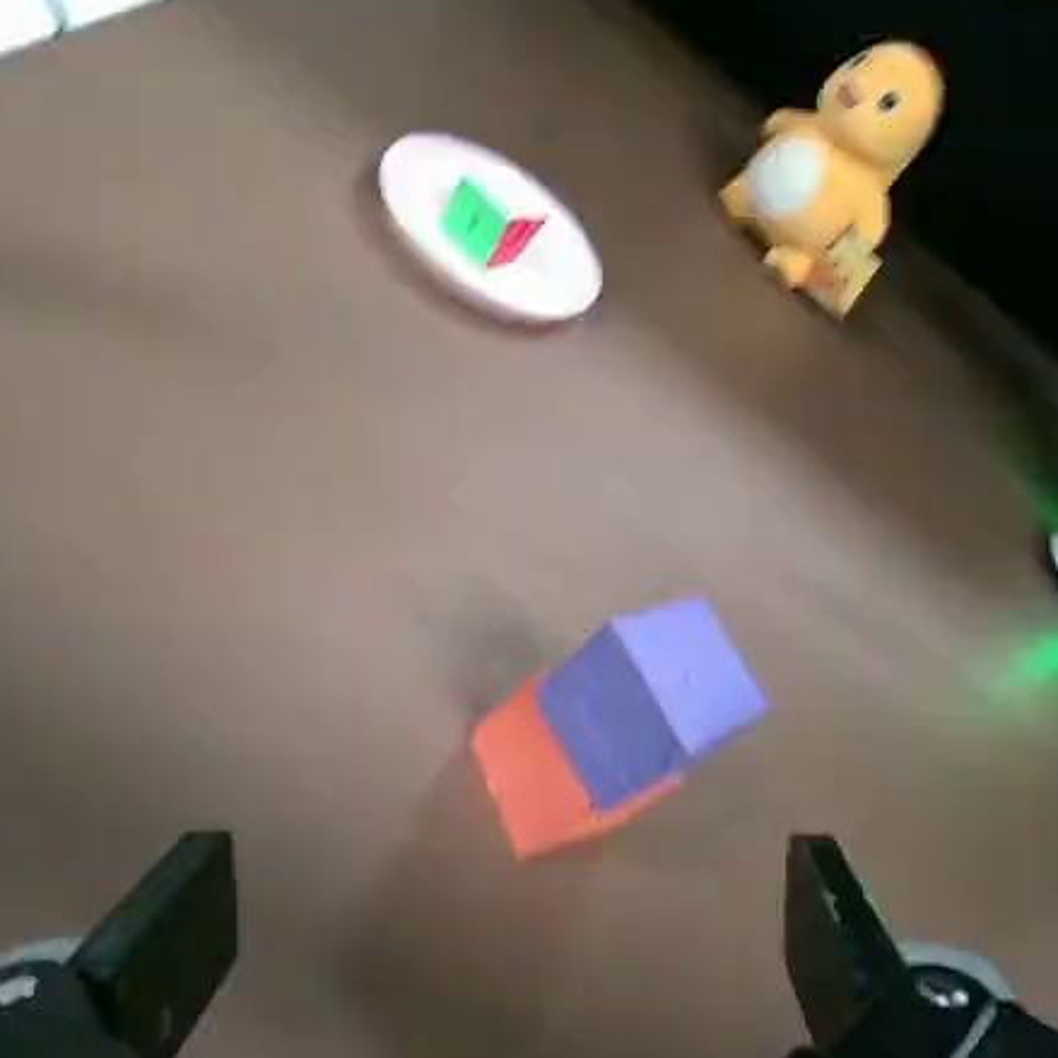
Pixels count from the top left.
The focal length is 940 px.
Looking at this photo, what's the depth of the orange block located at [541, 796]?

409 mm

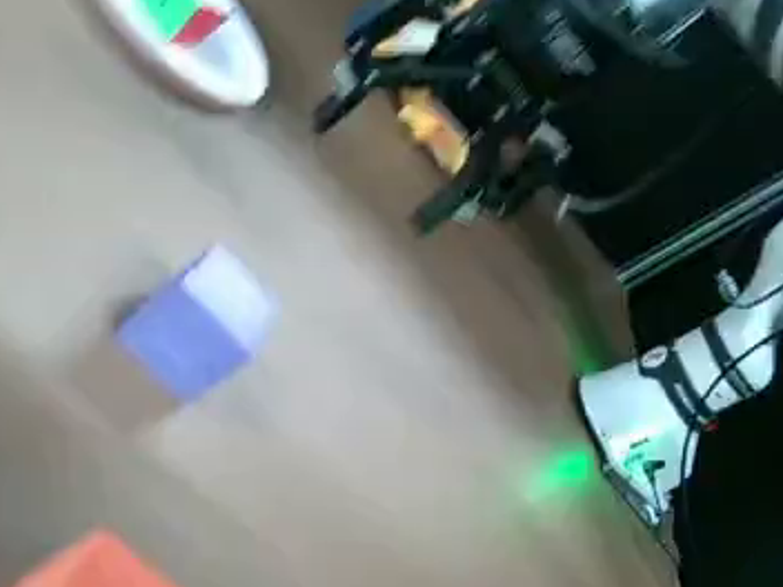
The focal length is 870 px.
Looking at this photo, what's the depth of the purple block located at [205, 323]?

487 mm

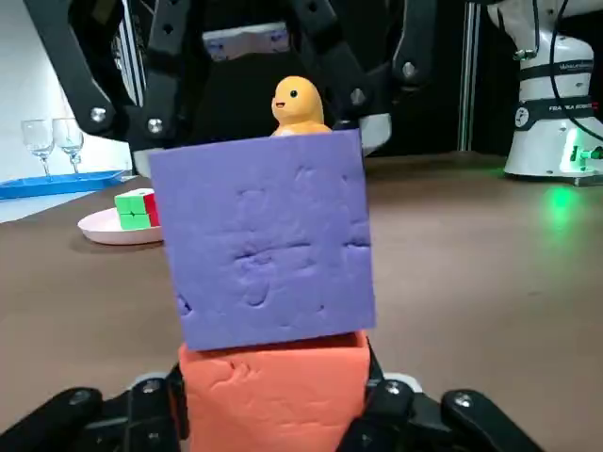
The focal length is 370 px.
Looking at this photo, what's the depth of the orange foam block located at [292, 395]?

109 mm

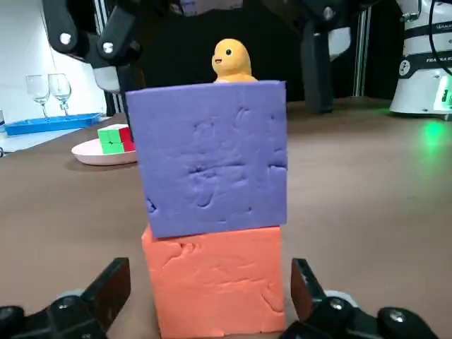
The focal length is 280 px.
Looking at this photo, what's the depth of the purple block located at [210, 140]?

108 mm

